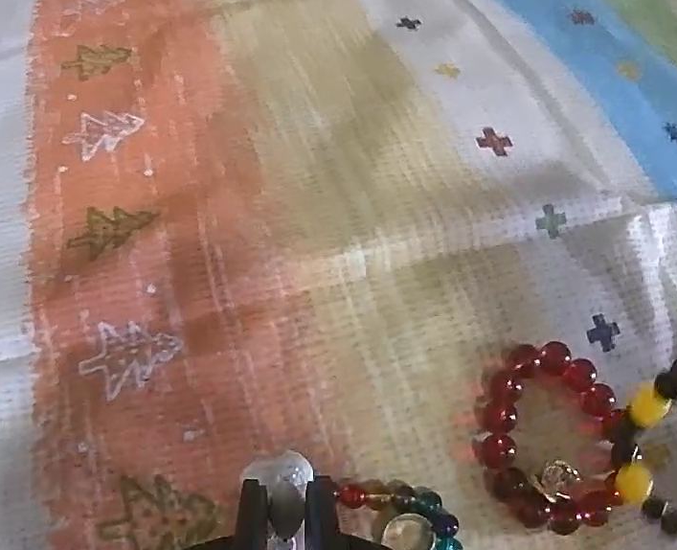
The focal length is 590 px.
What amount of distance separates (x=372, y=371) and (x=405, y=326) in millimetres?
23

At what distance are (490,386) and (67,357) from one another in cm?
16.6

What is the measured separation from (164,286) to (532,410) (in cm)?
15.6

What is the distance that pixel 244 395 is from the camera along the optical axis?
212mm

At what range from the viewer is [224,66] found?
0.316 meters

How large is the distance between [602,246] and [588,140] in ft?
0.251

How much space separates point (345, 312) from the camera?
23.3 cm

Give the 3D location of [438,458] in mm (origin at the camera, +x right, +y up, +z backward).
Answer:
(37, -65, -204)

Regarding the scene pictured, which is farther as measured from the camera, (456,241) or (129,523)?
(456,241)

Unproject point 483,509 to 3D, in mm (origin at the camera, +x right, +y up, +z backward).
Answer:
(53, -82, -194)

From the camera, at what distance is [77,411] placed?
0.201 metres

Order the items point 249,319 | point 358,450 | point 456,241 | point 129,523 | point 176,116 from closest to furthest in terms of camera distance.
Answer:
1. point 129,523
2. point 358,450
3. point 249,319
4. point 456,241
5. point 176,116

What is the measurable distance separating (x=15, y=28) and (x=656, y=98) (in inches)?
16.88

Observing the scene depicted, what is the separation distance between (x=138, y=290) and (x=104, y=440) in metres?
0.065

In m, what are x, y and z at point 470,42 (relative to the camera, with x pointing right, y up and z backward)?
(0.084, 0.146, -0.343)

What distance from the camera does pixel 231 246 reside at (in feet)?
0.807

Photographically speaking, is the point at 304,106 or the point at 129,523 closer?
the point at 129,523

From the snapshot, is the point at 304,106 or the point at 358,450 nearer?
the point at 358,450

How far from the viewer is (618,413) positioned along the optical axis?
0.691ft

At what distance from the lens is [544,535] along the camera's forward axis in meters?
0.190

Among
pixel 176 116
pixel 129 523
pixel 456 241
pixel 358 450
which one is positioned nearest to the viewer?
pixel 129 523

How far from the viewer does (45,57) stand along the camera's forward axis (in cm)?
31.7

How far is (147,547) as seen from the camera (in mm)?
176
